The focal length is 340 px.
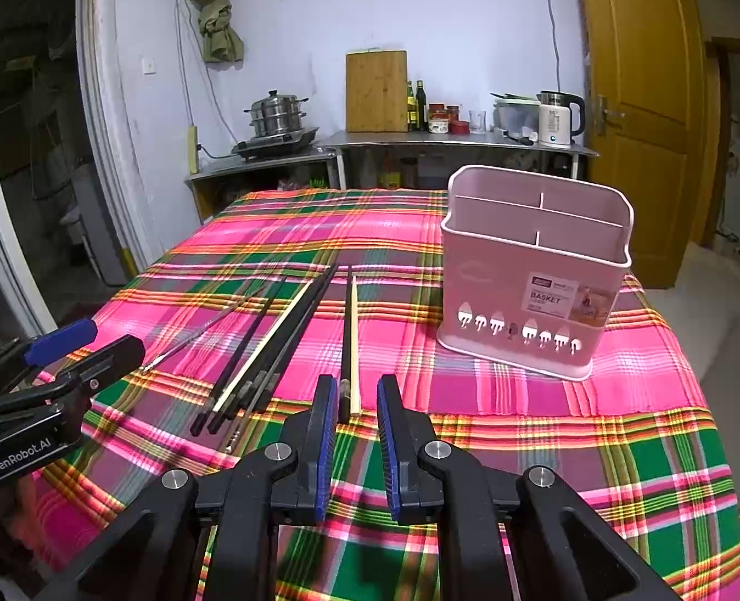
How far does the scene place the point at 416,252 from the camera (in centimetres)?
43.6

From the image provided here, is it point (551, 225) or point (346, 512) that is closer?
point (346, 512)

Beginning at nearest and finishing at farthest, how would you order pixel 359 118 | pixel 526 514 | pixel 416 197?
pixel 526 514 < pixel 416 197 < pixel 359 118

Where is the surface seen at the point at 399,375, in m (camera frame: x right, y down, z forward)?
(0.024, 0.060, 0.266)

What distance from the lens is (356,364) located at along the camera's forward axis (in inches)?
10.90

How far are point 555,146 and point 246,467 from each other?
1.439m

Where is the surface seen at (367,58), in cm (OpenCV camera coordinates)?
(0.3, -119.1, 135.7)

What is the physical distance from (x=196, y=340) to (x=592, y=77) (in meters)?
1.672

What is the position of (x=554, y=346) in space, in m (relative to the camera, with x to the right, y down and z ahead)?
(0.148, 0.037, 0.241)

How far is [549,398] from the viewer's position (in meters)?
0.229

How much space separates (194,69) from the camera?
1194 mm

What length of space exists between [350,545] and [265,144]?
145.6cm

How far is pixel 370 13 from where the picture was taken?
1.241m

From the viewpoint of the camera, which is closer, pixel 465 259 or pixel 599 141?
pixel 465 259

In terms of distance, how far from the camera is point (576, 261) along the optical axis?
196 millimetres

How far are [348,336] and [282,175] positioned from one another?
4.425 feet

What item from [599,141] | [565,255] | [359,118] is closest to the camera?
[565,255]

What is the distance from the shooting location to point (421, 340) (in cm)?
30.3

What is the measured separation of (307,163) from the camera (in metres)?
1.356

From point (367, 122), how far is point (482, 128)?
0.576m

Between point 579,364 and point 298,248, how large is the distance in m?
0.390

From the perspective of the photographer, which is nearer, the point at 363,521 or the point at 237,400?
the point at 363,521

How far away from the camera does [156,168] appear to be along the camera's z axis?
3.784ft
